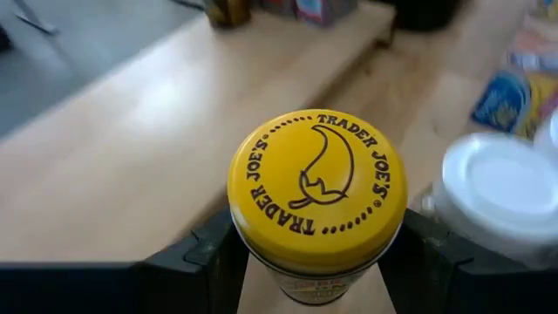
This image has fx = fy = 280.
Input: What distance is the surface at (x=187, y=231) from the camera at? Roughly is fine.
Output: I'd say 0.18 metres.
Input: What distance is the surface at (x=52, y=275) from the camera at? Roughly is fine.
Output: I'd say 0.03 metres.
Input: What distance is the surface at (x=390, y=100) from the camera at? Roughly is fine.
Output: I'd say 0.29 metres.
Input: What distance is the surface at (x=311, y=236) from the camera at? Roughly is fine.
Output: I'd say 0.07 metres.
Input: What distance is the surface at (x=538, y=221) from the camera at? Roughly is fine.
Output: I'd say 0.10 metres.
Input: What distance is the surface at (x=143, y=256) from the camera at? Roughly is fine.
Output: I'd say 0.17 metres.
